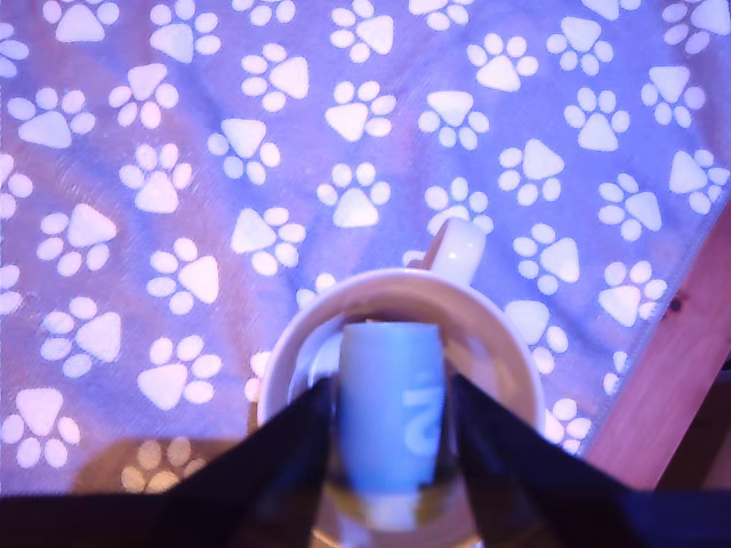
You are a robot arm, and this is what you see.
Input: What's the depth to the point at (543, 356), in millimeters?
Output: 229 millimeters.
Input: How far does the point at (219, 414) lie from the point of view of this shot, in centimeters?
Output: 21.7 centimeters.
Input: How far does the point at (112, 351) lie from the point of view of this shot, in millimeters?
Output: 218 millimeters.
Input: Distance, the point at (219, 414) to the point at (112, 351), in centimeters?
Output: 5.3 centimeters.
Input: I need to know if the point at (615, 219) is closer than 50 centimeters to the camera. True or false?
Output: True.
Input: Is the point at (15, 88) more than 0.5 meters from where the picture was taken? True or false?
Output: False.
